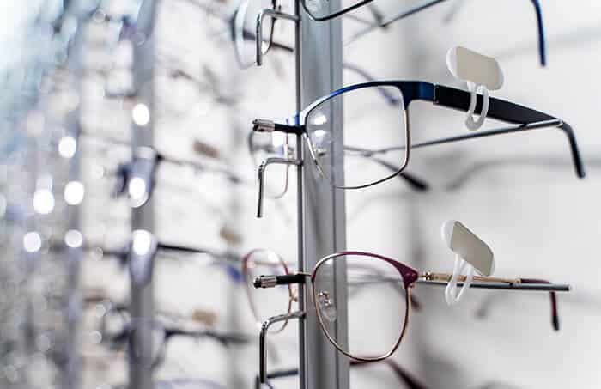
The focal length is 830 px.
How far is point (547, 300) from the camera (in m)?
0.31
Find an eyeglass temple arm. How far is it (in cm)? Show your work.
Location: (504, 116)
Edges: (432, 97), (576, 142)
Size in pixels = √((576 − 432)² + (142 − 97)²) = 151 px
True size ≈ 5.4 cm
Distance from the camera = focal length × true size ÷ size in pixels = 830 × 5.4 ÷ 151 = 29.7 cm
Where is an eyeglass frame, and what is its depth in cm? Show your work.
Location: (425, 95)
Edges: (252, 129), (564, 121)
Size in pixels = √((564 − 252)² + (129 − 121)²) = 312 px
True size ≈ 11.1 cm
Distance from the camera = focal length × true size ÷ size in pixels = 830 × 11.1 ÷ 312 = 29.5 cm
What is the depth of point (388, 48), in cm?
37.7
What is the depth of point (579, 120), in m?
0.31
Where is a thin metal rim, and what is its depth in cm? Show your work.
Location: (322, 319)
Edges: (315, 264), (394, 351)
Size in pixels = √((394 − 315)² + (351 − 264)²) = 118 px
True size ≈ 4.3 cm
Distance from the camera = focal length × true size ÷ size in pixels = 830 × 4.3 ÷ 118 = 30.2 cm
